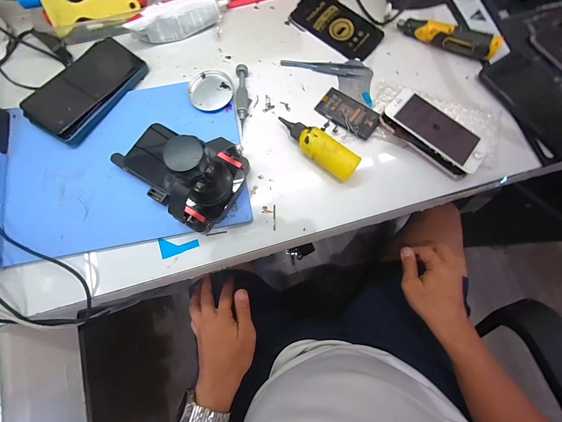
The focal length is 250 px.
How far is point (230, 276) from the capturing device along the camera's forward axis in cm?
45.2

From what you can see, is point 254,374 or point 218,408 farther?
point 254,374

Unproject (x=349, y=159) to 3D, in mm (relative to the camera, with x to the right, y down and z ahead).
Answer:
(84, -63, 310)

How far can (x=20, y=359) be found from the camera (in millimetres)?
313

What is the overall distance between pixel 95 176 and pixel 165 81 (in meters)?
0.171

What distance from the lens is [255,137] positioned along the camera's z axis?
0.357m

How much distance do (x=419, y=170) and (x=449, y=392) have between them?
332 mm

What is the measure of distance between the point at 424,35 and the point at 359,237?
31.41 inches

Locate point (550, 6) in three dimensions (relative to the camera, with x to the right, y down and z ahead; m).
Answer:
(0.427, -0.324, 0.402)

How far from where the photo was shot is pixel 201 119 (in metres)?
0.357

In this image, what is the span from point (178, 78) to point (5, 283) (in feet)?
1.142

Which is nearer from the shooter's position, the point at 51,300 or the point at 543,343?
the point at 51,300

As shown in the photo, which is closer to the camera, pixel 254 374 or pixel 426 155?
pixel 426 155

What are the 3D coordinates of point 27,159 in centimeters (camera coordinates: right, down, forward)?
(-34.2, -6.9, 34.2)

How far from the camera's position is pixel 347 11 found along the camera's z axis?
40.4cm

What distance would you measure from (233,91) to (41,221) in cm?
29.7

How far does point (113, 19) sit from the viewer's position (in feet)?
1.252

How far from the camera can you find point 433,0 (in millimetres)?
407

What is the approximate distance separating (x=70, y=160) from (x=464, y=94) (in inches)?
22.07

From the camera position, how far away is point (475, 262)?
3.563 feet

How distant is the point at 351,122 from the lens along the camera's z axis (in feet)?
1.156
